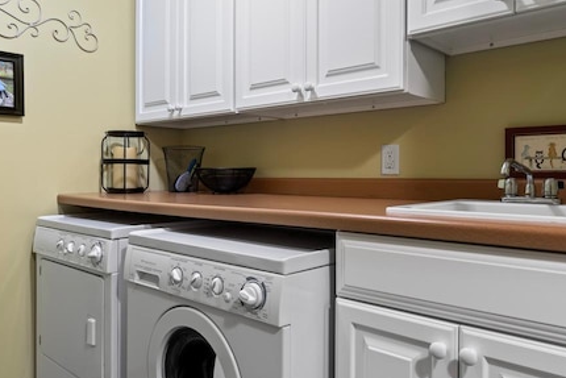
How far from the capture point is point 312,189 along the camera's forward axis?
2.08m

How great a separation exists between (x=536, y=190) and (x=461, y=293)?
2.31ft

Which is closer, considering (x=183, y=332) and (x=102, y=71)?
(x=183, y=332)

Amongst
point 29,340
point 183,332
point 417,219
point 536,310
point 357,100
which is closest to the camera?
point 536,310

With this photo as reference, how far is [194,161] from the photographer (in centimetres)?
241

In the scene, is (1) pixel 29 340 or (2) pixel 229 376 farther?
(1) pixel 29 340

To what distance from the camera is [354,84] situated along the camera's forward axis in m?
1.60

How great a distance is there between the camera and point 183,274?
4.38 ft

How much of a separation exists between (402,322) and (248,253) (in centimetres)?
42

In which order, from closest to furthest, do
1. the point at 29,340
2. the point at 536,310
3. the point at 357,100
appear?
1. the point at 536,310
2. the point at 357,100
3. the point at 29,340

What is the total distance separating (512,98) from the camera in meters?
1.56

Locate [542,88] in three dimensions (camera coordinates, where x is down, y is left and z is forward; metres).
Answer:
(-0.32, -0.83, 1.51)

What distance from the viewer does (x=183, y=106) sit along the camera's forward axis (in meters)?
2.19

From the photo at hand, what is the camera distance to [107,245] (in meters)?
1.62

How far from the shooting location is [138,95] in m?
2.43

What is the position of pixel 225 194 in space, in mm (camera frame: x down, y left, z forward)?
(23, 275, 2162)

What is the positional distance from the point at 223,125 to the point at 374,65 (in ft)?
3.74

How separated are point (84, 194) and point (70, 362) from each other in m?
0.78

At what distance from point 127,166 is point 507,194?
5.66ft

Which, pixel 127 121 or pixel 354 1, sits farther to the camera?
pixel 127 121

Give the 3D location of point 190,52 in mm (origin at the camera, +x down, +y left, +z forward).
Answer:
(-651, 443, 2132)

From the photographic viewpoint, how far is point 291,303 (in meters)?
1.14

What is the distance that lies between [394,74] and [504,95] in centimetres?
39
